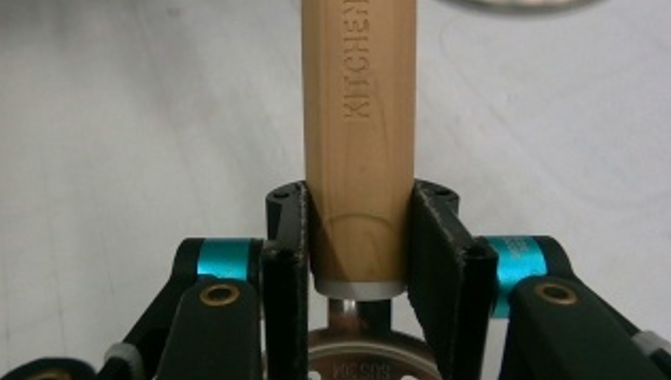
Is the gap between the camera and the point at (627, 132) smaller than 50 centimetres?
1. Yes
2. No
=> 1
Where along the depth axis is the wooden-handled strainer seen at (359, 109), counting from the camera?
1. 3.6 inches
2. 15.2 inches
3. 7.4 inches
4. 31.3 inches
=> 1
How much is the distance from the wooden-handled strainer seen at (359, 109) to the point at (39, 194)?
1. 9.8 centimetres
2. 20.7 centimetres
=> 2
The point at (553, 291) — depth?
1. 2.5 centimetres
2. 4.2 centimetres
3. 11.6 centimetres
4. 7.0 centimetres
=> 4
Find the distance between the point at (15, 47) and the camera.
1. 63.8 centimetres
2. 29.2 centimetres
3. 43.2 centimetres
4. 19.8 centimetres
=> 2
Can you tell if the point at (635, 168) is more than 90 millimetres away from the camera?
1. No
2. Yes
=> 2
